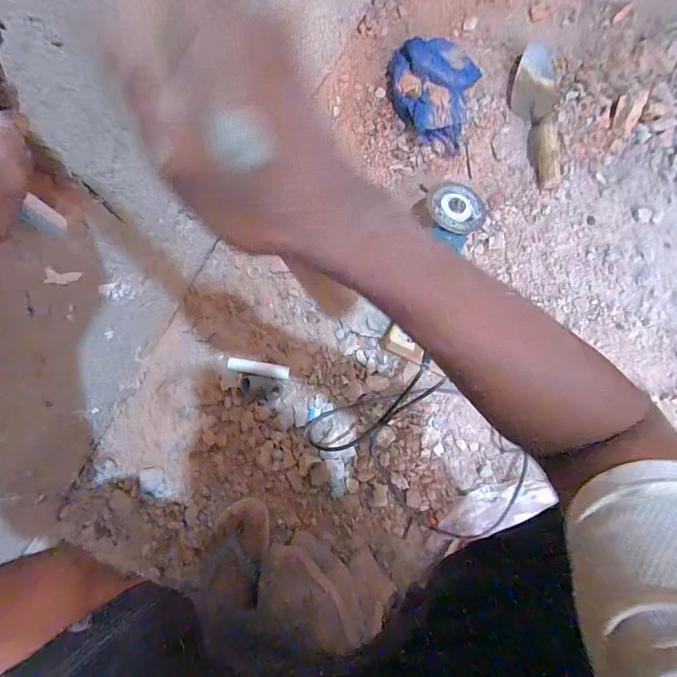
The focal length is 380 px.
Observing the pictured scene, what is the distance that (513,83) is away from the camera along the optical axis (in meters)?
0.769

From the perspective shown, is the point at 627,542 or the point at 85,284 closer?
the point at 627,542

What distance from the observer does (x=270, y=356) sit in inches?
26.09

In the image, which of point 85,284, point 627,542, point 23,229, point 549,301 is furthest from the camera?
point 549,301

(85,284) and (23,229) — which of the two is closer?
(23,229)

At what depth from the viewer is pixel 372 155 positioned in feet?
2.441

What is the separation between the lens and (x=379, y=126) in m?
0.745

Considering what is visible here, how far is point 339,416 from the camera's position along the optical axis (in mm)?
669

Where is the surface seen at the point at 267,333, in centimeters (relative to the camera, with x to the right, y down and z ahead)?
(-12.3, -0.9, 66.5)

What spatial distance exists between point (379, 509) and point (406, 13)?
1.057 meters

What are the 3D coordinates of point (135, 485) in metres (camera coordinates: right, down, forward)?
(-0.335, 0.242, 0.632)

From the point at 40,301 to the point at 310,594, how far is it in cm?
49.1

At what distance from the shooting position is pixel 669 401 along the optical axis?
2.111 ft

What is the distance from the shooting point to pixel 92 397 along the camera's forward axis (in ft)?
1.851

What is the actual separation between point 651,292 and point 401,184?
502mm

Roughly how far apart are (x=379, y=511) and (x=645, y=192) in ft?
2.554

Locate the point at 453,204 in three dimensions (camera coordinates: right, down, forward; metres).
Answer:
(0.196, -0.228, 0.653)

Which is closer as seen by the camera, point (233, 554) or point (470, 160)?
point (233, 554)

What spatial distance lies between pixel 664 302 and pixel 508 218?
321mm

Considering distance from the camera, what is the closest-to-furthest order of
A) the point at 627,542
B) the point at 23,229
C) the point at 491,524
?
the point at 627,542
the point at 23,229
the point at 491,524

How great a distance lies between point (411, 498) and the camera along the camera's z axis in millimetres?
645

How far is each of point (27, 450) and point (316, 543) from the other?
0.433m

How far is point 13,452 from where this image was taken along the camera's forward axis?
18.80 inches
